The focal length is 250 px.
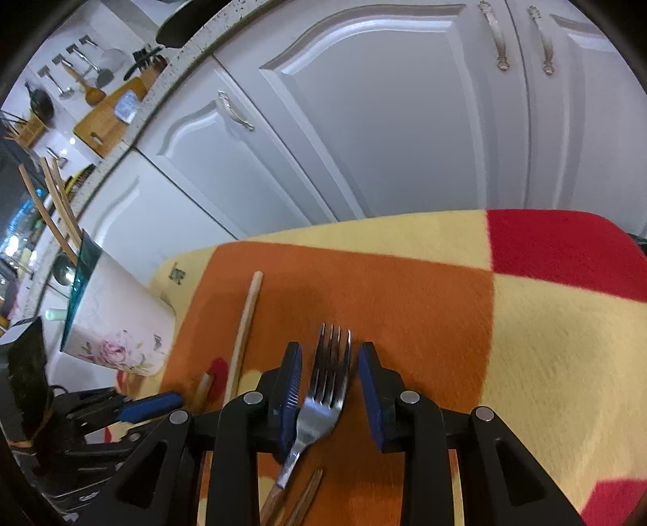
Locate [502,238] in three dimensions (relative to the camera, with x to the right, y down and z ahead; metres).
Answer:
(0.100, -0.028, 0.114)

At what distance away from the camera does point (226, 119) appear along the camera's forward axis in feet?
1.282

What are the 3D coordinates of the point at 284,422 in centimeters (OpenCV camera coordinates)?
(-1.3, 4.4, 7.1)

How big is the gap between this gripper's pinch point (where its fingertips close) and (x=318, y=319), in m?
0.027

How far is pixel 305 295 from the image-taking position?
0.164m

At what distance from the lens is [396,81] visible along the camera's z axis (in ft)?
0.837

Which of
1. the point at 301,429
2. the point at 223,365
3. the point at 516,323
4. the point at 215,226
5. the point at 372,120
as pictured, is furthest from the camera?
the point at 215,226

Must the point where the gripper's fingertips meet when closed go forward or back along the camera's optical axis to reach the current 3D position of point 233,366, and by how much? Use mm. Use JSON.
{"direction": "forward", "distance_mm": 30}

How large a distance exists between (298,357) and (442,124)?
1.274 feet

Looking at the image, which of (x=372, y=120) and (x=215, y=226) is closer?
(x=372, y=120)

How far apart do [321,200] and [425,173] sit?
0.255 meters

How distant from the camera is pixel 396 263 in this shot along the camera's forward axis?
142mm

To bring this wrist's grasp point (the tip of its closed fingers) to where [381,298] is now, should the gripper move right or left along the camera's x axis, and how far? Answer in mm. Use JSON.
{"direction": "right", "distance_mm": 30}

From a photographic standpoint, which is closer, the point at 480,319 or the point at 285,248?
the point at 480,319

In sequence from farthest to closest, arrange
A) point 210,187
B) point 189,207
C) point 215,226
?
point 215,226 > point 189,207 > point 210,187

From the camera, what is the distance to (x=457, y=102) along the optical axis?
248 mm

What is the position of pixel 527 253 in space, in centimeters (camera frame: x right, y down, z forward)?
(11.0, -1.8, 10.3)

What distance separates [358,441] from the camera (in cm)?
10.5

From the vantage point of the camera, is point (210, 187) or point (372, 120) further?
point (210, 187)

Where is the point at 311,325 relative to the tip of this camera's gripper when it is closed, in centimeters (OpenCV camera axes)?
(-1.0, -1.3, 2.1)

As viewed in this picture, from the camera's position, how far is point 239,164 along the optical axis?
51.4cm

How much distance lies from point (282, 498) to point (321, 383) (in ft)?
0.246

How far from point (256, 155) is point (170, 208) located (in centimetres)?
38.4

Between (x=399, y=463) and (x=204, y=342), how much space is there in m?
0.178

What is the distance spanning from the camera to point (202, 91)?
32.1 cm

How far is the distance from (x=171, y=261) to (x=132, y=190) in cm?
45.8

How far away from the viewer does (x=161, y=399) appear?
0.151m
